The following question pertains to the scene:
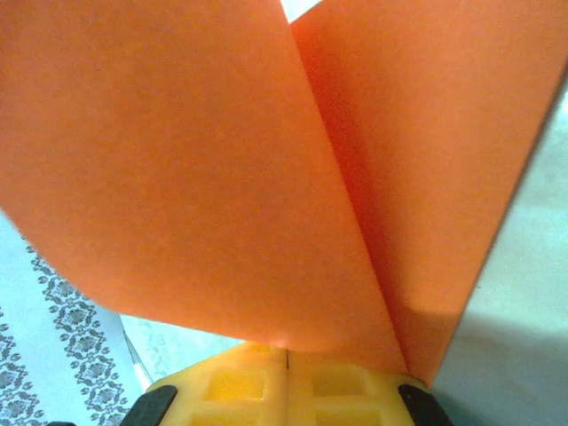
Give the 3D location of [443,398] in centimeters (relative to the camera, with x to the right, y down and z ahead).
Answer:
(2.9, 3.3, 6.3)

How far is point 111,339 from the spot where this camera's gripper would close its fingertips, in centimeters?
72.2

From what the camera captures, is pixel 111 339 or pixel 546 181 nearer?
pixel 546 181

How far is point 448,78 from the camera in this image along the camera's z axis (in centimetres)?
4.7

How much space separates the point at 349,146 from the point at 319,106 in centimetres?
1.0

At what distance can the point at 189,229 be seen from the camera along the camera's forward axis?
0.065 meters

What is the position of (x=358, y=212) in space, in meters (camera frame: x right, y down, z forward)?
(0.015, -0.001, 0.069)

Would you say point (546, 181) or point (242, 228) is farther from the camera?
point (242, 228)

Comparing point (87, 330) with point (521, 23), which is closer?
point (521, 23)

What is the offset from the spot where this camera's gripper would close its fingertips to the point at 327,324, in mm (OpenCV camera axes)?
(8, -14, -24)

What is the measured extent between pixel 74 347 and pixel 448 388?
76.6cm

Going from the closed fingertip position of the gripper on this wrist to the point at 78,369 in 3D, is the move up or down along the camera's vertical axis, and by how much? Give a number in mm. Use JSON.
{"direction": "down", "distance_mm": 259}

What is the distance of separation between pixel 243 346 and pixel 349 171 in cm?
4.6

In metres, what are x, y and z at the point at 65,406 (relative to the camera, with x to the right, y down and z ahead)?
(-0.415, 0.359, 0.655)

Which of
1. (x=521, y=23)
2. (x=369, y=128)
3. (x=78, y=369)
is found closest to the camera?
(x=521, y=23)

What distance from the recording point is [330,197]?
0.211ft

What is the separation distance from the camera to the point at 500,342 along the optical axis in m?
0.050

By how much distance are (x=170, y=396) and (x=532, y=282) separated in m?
0.059

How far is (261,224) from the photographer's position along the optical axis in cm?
6.5

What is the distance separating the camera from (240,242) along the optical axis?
6.6cm

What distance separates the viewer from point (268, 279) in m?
0.068

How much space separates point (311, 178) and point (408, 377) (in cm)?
4.2

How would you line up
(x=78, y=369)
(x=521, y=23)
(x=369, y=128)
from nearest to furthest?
(x=521, y=23) → (x=369, y=128) → (x=78, y=369)

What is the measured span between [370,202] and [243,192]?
2.4cm

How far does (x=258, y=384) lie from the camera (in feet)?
0.226

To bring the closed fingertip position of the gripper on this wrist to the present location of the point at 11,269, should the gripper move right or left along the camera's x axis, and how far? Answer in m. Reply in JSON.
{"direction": "left", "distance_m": 0.474}

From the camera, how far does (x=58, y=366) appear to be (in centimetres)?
64.4
